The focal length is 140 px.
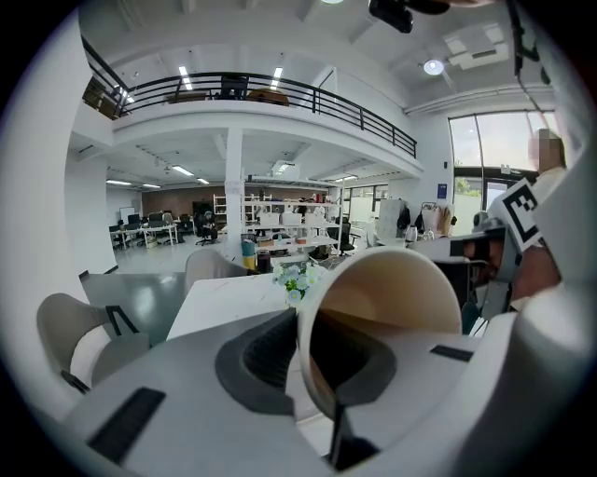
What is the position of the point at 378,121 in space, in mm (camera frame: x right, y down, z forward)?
(2092, -3123, 2780)

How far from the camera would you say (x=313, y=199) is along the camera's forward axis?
2.724 m

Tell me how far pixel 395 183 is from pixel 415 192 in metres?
0.911

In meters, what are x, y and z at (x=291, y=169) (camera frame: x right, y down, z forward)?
(-0.136, -1.250, 2.347)

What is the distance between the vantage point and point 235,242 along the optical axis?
216.3cm

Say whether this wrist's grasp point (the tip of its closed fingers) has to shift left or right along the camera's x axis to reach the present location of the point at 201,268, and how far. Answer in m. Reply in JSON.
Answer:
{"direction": "left", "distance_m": 0.671}

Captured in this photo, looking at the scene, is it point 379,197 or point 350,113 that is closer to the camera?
point 350,113

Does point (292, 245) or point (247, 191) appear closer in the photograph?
point (292, 245)

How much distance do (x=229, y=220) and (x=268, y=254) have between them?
2.696ft

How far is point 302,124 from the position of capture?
205.8cm

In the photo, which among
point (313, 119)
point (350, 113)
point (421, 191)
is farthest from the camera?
point (421, 191)

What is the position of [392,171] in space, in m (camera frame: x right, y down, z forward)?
(3.263, -2.368, 4.134)

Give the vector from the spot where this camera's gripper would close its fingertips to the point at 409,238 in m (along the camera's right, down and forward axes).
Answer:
(1.403, -0.067, 1.413)

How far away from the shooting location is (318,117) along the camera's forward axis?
2033 mm

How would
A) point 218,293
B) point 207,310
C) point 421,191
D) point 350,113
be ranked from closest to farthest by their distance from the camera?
1. point 207,310
2. point 218,293
3. point 350,113
4. point 421,191

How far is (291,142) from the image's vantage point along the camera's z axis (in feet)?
9.398

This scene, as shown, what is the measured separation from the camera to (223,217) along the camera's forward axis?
6.006 meters

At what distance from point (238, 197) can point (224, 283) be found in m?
1.777

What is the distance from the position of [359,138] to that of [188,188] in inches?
267.22

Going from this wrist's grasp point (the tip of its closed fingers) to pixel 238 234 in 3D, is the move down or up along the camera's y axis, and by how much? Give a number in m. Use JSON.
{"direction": "up", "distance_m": 0.131}

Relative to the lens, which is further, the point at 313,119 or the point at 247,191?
the point at 247,191

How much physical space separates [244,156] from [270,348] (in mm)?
4462

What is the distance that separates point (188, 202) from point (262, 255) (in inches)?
225.25

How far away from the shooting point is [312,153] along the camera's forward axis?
10.914 feet

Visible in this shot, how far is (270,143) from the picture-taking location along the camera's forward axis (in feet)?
9.479

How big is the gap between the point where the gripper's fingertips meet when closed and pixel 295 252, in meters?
3.873

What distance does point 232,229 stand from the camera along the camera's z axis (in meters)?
2.107
